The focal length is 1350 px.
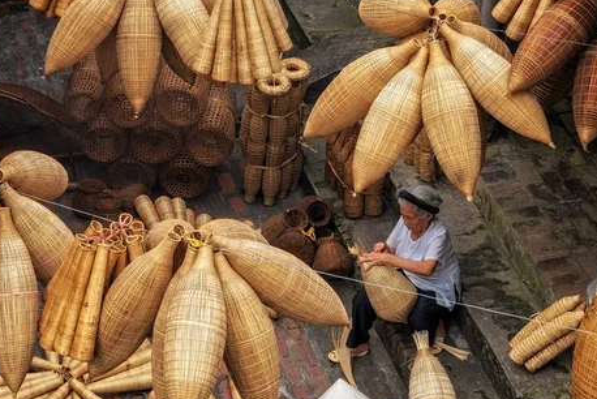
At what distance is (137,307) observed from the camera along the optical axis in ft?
15.9

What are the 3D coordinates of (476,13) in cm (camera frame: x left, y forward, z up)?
(-76, 579, 80)

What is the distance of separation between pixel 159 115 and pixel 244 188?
872mm

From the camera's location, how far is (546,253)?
27.3 ft

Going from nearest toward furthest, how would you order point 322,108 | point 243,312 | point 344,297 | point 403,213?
point 243,312
point 322,108
point 403,213
point 344,297

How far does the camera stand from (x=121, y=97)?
930 centimetres

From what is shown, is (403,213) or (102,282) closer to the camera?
(102,282)

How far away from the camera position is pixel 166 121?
9409mm

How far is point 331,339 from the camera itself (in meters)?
8.57

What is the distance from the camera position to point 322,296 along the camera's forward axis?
4.91 meters

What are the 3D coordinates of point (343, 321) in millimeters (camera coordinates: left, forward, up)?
(-168, 5034, -455)

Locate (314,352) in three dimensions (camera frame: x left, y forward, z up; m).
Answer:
(-0.10, 8.47, -0.96)

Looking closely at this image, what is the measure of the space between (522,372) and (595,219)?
4.83ft

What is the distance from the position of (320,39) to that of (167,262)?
657cm

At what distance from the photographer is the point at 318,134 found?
18.9 feet

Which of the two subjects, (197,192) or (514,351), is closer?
(514,351)

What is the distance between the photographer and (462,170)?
533 centimetres

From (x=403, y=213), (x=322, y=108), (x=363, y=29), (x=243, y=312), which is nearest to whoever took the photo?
(x=243, y=312)

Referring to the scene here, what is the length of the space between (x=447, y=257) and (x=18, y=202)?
342cm

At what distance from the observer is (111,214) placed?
924 centimetres

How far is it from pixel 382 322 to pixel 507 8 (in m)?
2.55

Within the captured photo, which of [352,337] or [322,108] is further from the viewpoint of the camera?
[352,337]

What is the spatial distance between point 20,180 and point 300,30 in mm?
6442
